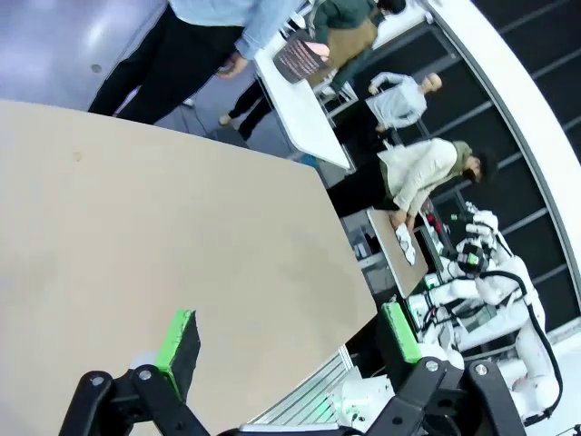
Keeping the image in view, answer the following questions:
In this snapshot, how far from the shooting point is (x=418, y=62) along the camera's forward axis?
447.4 cm

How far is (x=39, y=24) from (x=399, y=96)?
3032 millimetres

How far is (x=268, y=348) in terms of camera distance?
615mm

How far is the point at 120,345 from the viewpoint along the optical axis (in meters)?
0.382

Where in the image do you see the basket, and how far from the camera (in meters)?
(297, 59), 1.550 meters

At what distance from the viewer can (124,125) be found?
551 millimetres

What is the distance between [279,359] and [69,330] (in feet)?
1.355

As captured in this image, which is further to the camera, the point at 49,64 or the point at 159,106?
the point at 49,64

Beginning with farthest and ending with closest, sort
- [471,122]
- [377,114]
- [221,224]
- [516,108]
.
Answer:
[471,122] > [516,108] > [377,114] > [221,224]

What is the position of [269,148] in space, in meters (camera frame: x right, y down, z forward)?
(-0.172, -0.648, 2.794)

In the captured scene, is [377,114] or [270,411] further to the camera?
[377,114]

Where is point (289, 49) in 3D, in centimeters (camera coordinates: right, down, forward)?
(0.1, -89.7, 153.7)

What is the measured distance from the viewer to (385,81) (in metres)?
3.176

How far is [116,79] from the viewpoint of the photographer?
113.1 cm

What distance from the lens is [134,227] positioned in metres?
0.488

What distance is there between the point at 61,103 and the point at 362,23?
181.2cm

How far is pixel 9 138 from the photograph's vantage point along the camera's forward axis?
0.341 m

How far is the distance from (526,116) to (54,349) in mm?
5077
